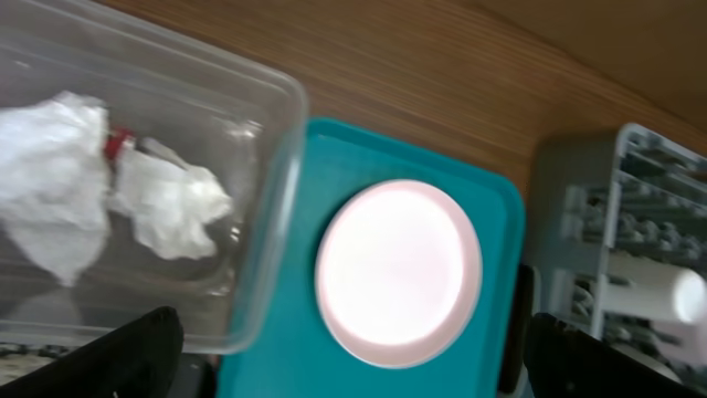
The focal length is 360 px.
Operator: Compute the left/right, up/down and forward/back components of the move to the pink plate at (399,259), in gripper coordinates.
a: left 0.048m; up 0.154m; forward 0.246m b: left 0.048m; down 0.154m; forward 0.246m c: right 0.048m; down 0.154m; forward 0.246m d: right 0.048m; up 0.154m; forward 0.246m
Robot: c
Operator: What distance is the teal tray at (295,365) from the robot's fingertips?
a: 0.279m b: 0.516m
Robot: a
